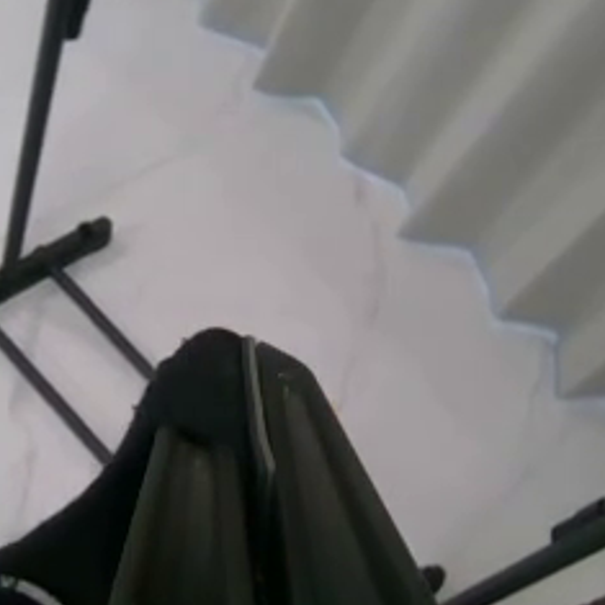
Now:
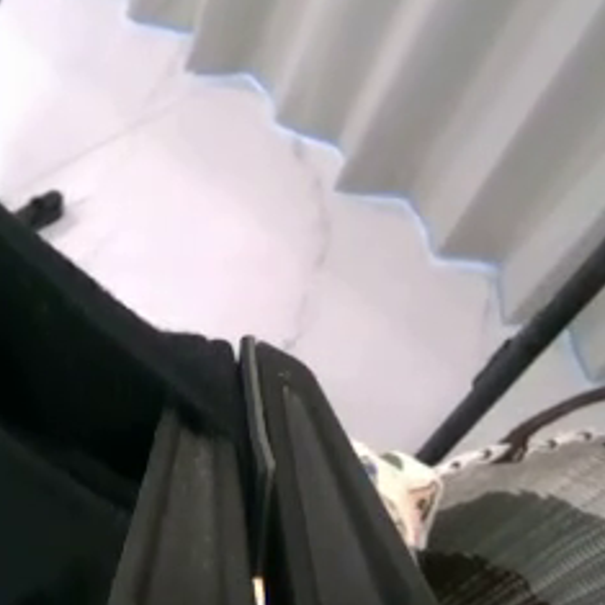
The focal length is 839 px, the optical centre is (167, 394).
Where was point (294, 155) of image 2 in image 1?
[356, 194]
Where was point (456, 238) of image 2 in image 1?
[522, 301]
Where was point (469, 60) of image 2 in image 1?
[560, 124]
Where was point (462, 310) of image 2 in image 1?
[514, 379]
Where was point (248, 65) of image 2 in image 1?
[319, 90]
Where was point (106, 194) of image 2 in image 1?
[159, 220]
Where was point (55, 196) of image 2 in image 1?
[104, 223]
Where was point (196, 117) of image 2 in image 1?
[259, 141]
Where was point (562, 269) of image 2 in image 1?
out of view
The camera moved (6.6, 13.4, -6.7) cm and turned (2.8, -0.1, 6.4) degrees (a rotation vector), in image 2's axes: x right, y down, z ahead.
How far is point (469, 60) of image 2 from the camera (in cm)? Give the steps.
In image 1: (560, 124)
Lens distortion: small
With the camera's turn undone = (560, 124) rotated by (-2.8, 0.1, -6.4) degrees = (526, 127)
Disparity in y = 127 − 60 = 67 px
Pixels from centre = 127 − 394 = -267 px
Depth = (focal length × move down − pixels from centre × move ahead) / disparity = (839 × 13.4 − (-267) × (-6.7)) / 67 = (11242.6 − 1788.9) / 67 = 9453.7 / 67 = 141.1 cm
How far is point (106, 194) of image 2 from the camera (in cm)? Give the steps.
In image 1: (159, 220)
Lens distortion: small
With the camera's turn undone = (159, 220) rotated by (-2.8, 0.1, -6.4) degrees = (144, 264)
Disparity in y = 264 − 194 = 70 px
Pixels from centre = 264 − 394 = -130 px
Depth = (focal length × move down − pixels from centre × move ahead) / disparity = (839 × 13.4 − (-130) × (-6.7)) / 70 = (11242.6 − 871) / 70 = 10371.6 / 70 = 148.2 cm
